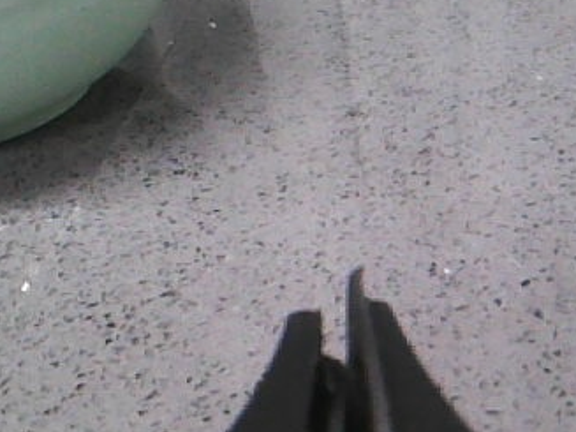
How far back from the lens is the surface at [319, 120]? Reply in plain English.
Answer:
Relative to the camera, the surface at [319, 120] sits at a depth of 29.7 centimeters.
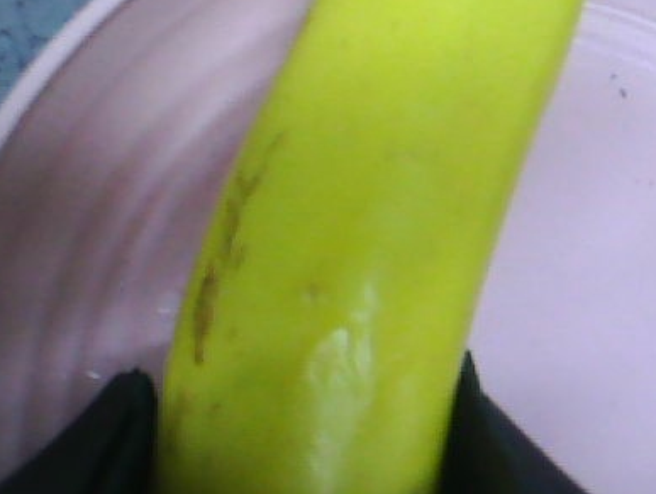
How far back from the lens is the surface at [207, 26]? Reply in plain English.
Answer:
Relative to the camera, the surface at [207, 26] sits at a depth of 13.7 centimeters.
